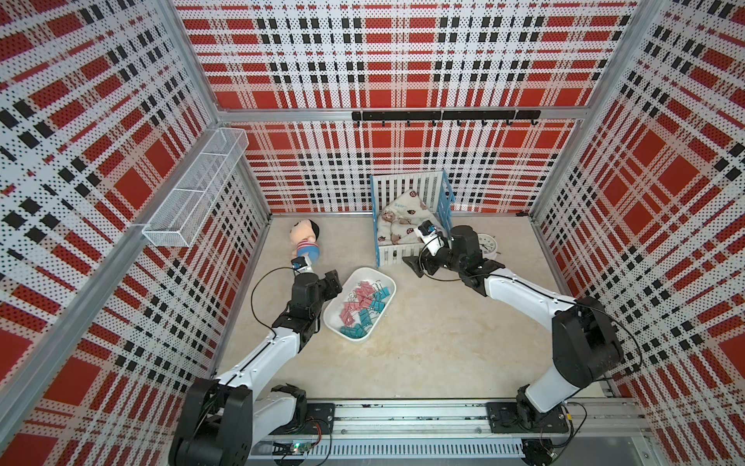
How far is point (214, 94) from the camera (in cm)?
87.6
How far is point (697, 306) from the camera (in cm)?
62.2
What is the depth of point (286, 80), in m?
0.848
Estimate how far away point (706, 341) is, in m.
0.604
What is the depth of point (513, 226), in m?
1.211
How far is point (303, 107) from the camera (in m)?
0.918
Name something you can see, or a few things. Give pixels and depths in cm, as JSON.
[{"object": "white plastic storage box", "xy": [356, 313], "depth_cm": 93.5}, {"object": "aluminium base rail", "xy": [338, 430], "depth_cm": 73.4}, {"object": "black hook rail", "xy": [507, 115], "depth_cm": 90.4}, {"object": "white wire mesh shelf", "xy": [176, 223], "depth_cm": 69.4}]
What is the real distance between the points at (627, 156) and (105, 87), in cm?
126.4
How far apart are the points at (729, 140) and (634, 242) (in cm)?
29.7
